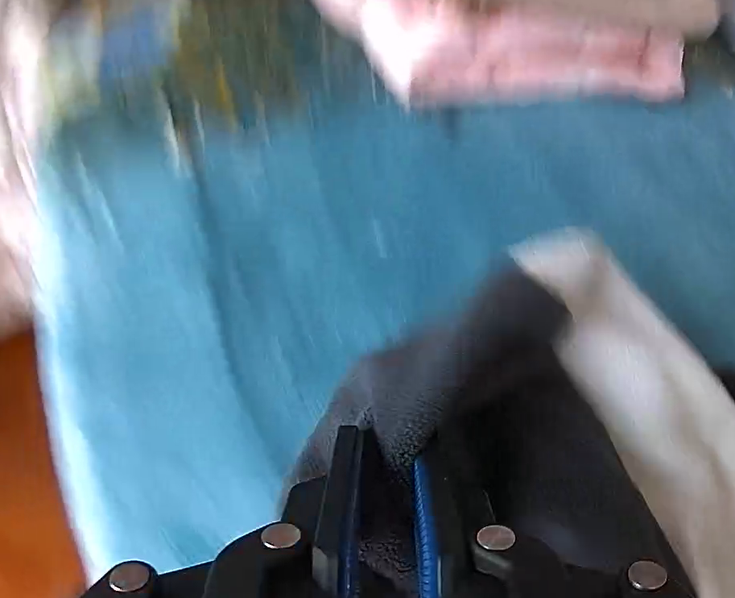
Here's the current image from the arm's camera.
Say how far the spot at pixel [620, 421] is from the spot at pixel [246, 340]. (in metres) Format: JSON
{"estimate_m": 0.166}

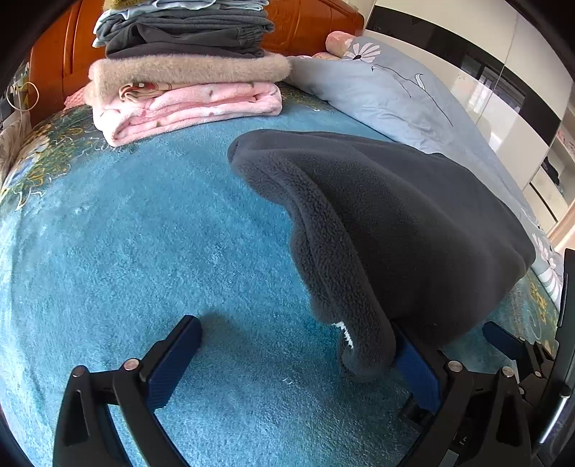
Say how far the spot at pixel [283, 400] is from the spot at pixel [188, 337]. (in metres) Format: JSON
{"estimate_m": 0.052}

